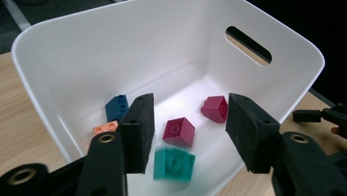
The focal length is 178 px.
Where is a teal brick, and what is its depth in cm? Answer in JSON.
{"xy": [173, 163], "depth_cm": 21.5}
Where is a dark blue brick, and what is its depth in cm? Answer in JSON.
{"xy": [116, 107], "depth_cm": 23.9}
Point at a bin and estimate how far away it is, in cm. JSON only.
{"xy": [123, 49], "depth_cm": 22.1}
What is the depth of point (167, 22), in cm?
24.2
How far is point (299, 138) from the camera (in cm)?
6.7
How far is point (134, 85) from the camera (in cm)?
28.6
